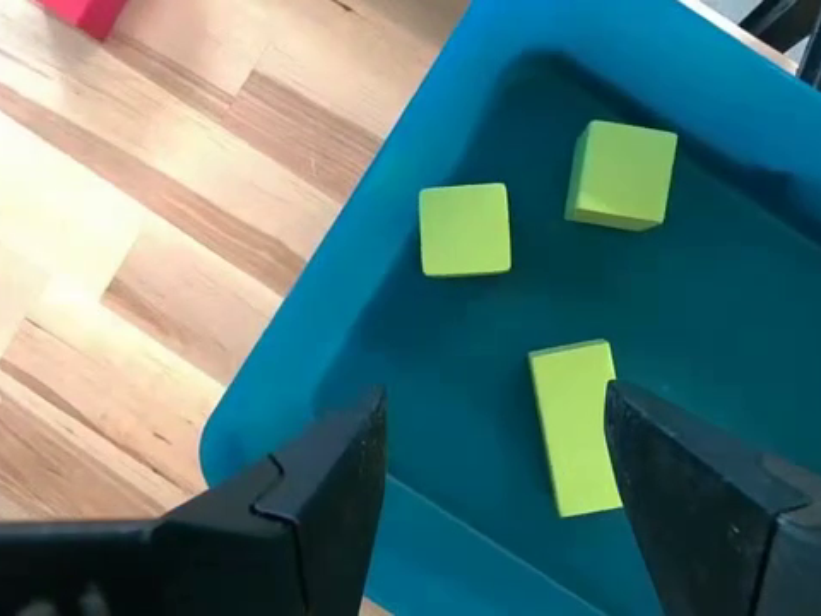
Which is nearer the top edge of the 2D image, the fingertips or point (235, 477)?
the fingertips
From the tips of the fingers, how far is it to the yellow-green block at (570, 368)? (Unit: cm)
9.5
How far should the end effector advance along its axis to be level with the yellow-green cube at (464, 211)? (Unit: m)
0.088
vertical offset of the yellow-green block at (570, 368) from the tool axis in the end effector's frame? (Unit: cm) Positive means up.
-3.3
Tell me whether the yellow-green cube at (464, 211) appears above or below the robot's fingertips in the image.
above
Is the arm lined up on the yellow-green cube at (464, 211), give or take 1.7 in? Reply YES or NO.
YES
